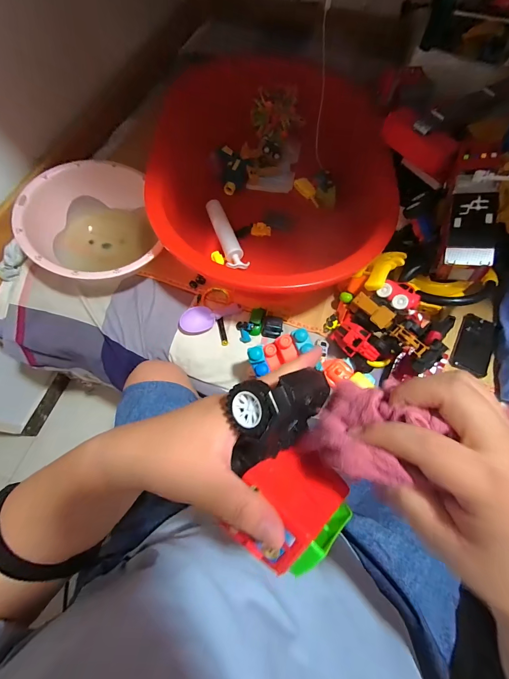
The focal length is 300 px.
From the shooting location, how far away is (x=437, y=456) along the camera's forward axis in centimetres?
15.5

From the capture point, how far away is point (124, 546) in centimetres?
45.4

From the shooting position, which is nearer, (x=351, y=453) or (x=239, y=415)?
(x=351, y=453)

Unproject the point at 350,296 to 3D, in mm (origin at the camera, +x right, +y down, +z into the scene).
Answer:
(216, -97, 666)

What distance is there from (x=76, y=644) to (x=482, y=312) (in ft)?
2.85

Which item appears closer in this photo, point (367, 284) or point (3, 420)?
point (367, 284)

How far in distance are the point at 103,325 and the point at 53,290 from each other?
5.46 inches

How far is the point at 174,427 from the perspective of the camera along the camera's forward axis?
22.1 centimetres

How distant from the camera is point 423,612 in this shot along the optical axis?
1.395 ft

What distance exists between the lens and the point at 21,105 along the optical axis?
0.76m

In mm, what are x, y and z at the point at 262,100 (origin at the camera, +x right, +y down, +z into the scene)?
(24, -698, 857)

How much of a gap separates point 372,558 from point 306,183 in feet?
2.90

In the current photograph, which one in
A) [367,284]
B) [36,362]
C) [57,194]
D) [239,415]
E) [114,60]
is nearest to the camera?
[239,415]

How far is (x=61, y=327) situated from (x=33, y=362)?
0.499 ft

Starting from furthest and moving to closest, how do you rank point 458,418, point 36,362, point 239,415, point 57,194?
point 36,362 → point 57,194 → point 239,415 → point 458,418

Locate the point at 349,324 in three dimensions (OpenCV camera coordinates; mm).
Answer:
(202, -34, 634)

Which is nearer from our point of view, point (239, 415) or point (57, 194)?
point (239, 415)

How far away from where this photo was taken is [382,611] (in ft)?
1.06

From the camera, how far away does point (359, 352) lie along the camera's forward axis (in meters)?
0.60

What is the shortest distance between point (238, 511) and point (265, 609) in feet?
0.51

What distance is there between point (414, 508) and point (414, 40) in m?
1.27

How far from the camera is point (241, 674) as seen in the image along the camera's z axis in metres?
0.23

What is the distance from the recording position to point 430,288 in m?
0.64
